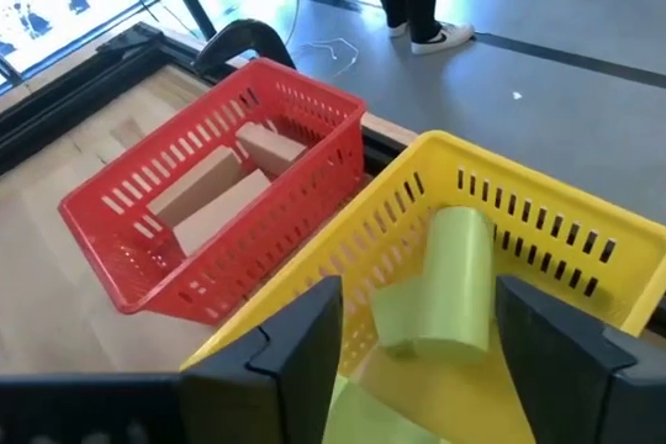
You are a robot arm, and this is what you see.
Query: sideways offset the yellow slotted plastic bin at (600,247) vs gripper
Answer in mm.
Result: From here, 74 mm to the right.
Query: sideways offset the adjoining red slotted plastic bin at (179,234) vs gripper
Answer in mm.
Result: From here, 126 mm to the left.
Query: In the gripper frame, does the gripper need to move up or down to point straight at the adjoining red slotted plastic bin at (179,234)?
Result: Move down.
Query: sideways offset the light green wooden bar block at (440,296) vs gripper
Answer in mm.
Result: From here, 14 mm to the right.
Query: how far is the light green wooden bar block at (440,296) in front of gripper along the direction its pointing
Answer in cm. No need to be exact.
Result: Approximately 5 cm.
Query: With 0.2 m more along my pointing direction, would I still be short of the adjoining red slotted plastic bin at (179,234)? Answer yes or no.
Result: No
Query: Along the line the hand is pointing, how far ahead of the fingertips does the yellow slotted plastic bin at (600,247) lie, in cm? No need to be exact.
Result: Approximately 5 cm.
